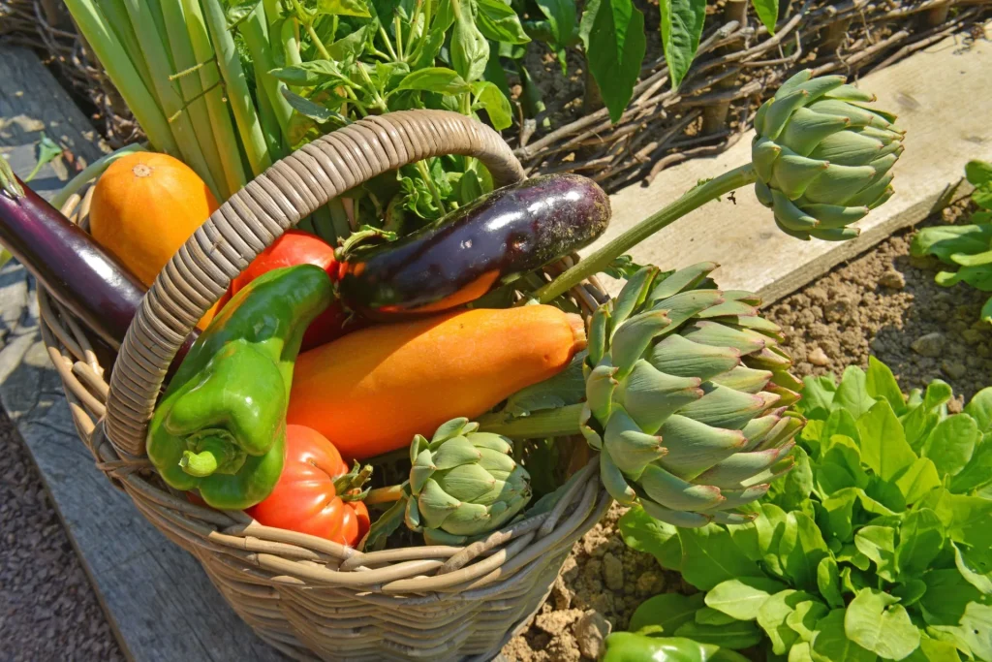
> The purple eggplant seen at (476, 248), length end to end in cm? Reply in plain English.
My estimate is 17.2 centimeters.
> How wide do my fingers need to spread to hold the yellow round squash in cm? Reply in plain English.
Just about 8.6 centimeters.
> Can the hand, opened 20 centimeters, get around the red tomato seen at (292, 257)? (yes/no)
Yes.
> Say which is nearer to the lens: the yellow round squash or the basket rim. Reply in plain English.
The closer one is the basket rim.
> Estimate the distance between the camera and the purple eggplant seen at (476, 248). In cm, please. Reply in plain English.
Roughly 78.3 centimeters.
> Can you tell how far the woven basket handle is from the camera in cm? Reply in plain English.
The camera is 69.0 centimeters from the woven basket handle.
